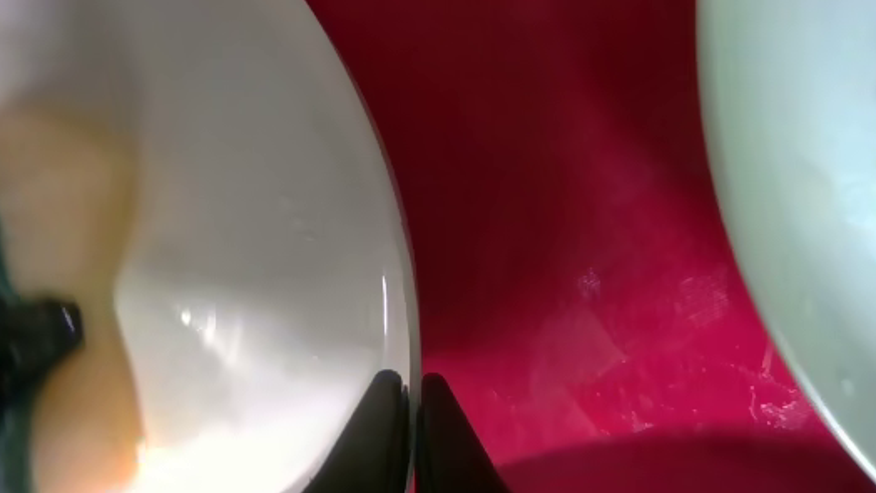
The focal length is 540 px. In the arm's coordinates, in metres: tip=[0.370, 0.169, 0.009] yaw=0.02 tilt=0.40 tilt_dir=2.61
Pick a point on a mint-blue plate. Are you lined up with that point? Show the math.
Mint-blue plate: pixel (831, 152)
Spot straight below the gripper: (434, 356)
Offset right in the picture: about 0.058 m
Offset up in the picture: about 0.045 m
Picture right, in the arm's axes = (cos(yaw), sin(yaw)) = (cos(0.02), sin(0.02)) = (1.000, 0.020)
Picture up, in the arm's axes = (-sin(yaw), cos(yaw)) = (-0.020, 1.000)
Move = offset right * picture right + offset up * picture up = 0.058 * (1.000, 0.020) + 0.045 * (-0.020, 1.000) = (0.057, 0.046) m
New position = tip + move = (0.370, 0.169) + (0.057, 0.046) = (0.427, 0.215) m
Length of the move = sqrt(0.057^2 + 0.046^2) = 0.073 m
Lined up (within 0.02 m)? 0.073 >= 0.02, so no
